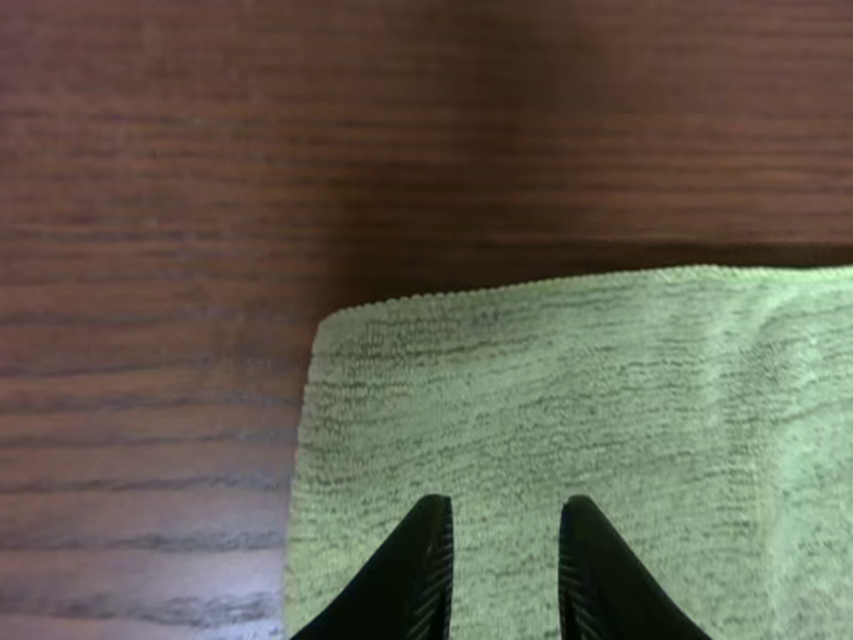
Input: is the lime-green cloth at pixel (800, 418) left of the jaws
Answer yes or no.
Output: no
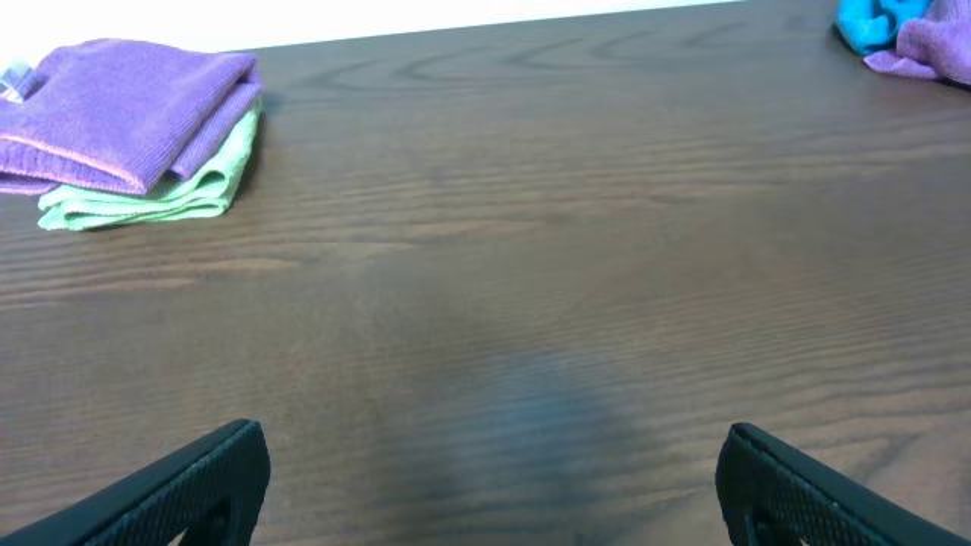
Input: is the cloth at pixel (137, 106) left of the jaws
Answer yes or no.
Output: yes
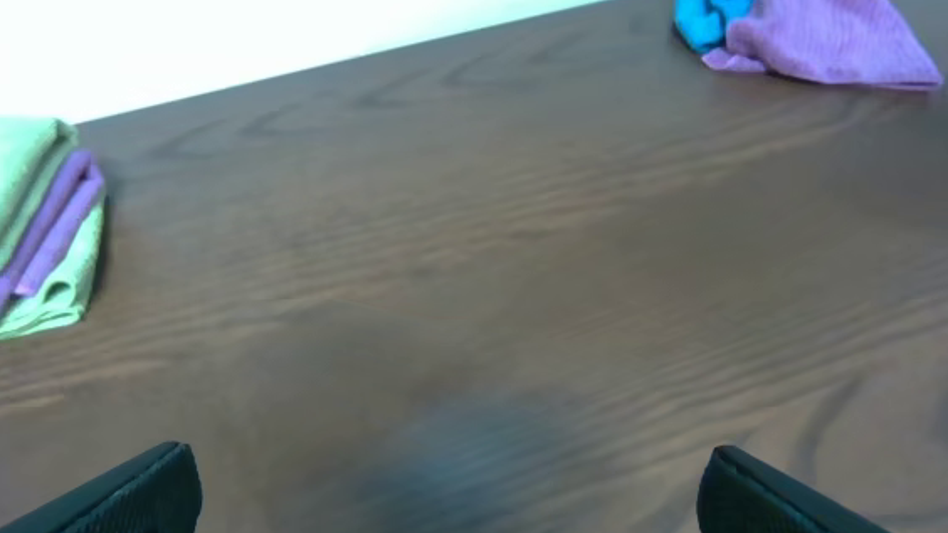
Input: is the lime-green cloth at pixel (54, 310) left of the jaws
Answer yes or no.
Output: yes
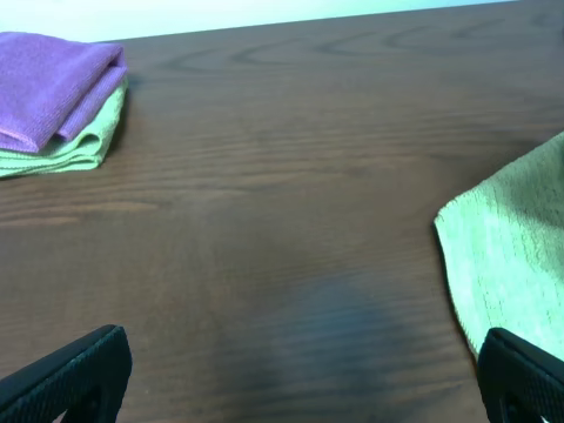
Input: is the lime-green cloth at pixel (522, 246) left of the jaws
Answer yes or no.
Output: no
